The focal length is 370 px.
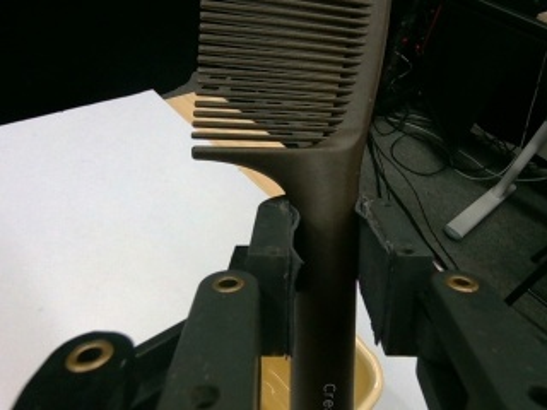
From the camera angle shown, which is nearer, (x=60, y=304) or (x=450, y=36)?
(x=60, y=304)

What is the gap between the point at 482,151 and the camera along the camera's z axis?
1.759 m

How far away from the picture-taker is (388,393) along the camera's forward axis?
274 mm

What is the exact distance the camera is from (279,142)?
0.098 m

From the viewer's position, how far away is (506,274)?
4.071ft

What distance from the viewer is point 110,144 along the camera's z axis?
17.09 inches

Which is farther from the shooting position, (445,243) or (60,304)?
(445,243)

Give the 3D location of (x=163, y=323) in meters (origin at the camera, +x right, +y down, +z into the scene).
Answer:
(-0.085, 0.092, 0.293)

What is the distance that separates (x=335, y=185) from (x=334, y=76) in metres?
0.029

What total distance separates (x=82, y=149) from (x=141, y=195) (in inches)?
3.92

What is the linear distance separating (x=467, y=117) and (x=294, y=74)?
1.552 metres

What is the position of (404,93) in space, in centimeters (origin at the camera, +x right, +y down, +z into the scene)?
(66.9, -57.2, 185.8)

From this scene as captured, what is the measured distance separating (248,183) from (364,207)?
327 millimetres

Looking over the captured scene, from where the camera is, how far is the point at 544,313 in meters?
1.127

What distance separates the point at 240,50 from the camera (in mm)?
96

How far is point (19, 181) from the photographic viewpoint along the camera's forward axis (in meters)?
0.376

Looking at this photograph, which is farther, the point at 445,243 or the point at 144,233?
the point at 445,243
